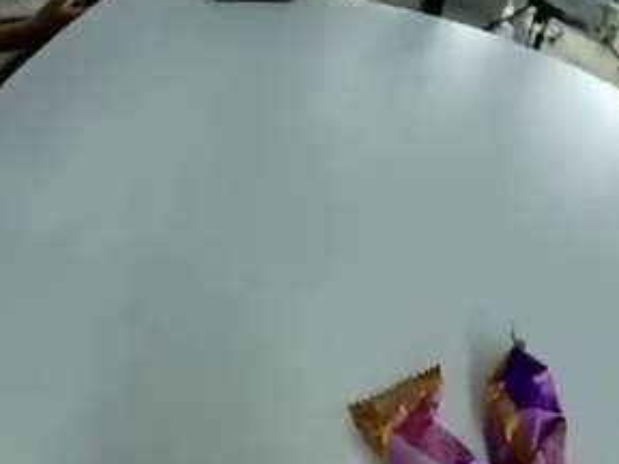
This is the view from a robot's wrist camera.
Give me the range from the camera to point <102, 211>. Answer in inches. 8.4
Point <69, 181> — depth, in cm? 22.7
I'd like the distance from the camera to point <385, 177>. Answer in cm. 25.4
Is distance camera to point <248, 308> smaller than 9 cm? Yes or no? No
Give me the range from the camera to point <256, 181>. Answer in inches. 9.3
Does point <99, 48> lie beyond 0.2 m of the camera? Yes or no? Yes
